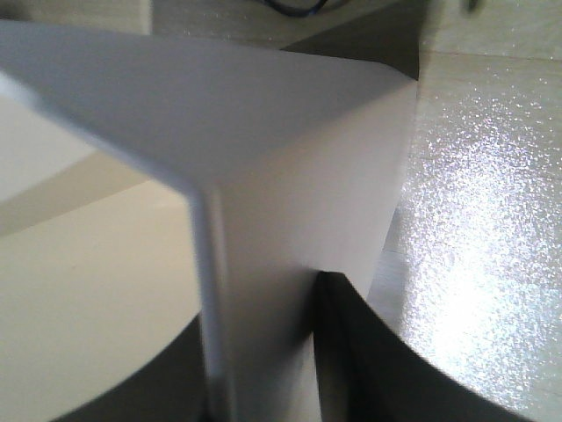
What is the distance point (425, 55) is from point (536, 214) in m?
0.236

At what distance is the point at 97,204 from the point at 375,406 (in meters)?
0.413

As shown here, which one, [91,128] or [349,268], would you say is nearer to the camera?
[91,128]

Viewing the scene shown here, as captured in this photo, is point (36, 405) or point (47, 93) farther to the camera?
point (36, 405)

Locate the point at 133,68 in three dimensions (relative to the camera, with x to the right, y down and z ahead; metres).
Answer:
(-0.033, -0.029, 0.096)

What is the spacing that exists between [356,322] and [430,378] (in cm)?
2.0

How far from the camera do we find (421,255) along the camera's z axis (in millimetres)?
579

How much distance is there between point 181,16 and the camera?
0.665 meters

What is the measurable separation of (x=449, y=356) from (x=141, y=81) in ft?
1.959

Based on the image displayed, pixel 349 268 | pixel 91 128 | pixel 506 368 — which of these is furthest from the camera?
pixel 506 368

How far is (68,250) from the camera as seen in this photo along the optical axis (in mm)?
357

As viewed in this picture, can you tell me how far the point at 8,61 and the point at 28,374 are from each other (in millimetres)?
207

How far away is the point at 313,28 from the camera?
59.0 centimetres

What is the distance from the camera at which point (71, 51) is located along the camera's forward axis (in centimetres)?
9.6

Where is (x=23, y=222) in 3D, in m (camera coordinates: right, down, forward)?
(-0.213, 0.021, 0.360)

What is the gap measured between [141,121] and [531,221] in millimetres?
561

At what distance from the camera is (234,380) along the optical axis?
0.074 metres

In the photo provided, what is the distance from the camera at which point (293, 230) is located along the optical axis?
0.090 meters

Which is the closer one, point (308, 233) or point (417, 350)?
point (308, 233)

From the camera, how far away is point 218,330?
2.70 inches

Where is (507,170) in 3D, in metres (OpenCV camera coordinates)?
(0.275, -0.034, 0.532)

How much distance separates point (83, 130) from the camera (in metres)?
0.066

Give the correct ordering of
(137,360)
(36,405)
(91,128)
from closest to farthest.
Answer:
(91,128)
(36,405)
(137,360)
